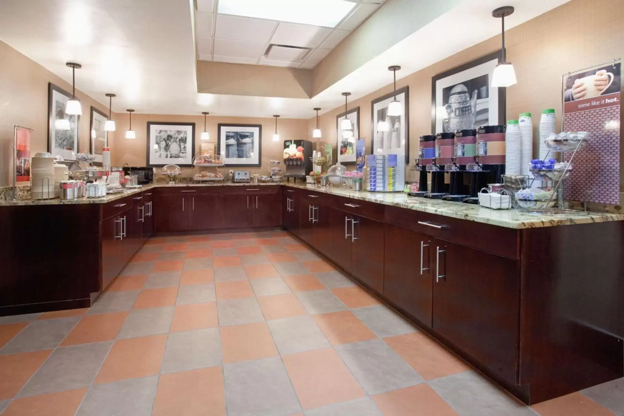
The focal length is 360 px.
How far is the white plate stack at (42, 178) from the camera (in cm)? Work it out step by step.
Opposite edges: (42, 152), (43, 199)
True size ≈ 39.8 cm
Size in the image = √((43 - 42)² + (199 - 152)²) = 47 px
Depth = focal length · true size / size in the image = 360 · 39.8 / 47 = 304.9 cm
